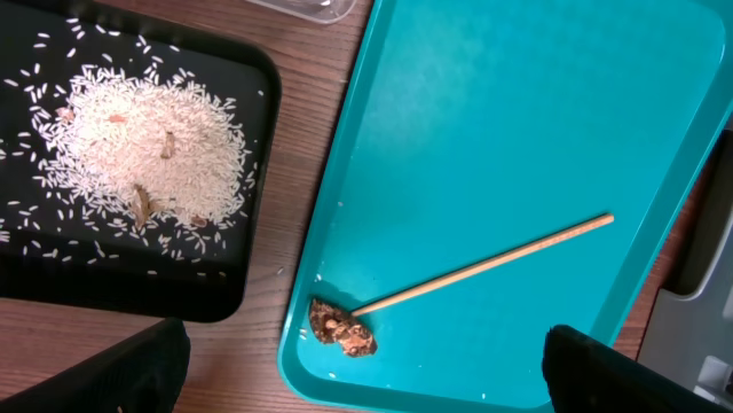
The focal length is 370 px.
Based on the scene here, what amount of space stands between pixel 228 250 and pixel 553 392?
246 mm

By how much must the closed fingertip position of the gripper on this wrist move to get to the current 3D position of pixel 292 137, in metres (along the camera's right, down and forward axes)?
(-0.054, -0.085, 0.176)

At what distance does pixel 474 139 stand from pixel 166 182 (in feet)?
0.753

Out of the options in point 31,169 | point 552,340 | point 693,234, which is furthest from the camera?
point 693,234

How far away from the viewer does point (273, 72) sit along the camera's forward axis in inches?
10.03

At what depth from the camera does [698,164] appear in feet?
1.025

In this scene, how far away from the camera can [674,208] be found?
0.321 m

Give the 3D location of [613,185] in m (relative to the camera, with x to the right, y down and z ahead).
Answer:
(0.213, -0.019, 0.319)

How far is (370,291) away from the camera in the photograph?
31.2cm

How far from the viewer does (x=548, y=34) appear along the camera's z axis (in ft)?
0.910

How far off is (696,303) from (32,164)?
53.7 centimetres

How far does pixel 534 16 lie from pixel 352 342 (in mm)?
287

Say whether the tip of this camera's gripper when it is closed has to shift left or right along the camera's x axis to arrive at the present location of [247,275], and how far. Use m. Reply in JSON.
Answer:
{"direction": "left", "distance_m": 0.088}

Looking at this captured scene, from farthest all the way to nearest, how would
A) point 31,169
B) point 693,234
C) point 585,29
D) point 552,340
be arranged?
1. point 693,234
2. point 585,29
3. point 31,169
4. point 552,340

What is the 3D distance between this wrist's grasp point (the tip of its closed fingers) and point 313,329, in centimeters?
22.1

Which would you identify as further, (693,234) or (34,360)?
(693,234)

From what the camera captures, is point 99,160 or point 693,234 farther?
point 693,234

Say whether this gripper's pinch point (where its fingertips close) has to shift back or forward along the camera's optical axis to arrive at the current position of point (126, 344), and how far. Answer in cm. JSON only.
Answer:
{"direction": "back", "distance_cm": 2.0}

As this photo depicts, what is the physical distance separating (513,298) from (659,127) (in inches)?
7.48

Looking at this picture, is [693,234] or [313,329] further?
[693,234]

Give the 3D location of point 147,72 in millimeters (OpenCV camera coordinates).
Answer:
(-145, -88, 243)

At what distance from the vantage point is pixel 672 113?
1.017 feet

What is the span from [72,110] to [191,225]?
0.343 feet

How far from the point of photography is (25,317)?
0.277 m

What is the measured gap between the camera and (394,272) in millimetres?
311

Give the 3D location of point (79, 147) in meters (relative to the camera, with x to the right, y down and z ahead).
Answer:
(-0.193, -0.040, 0.247)

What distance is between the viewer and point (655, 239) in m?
0.328
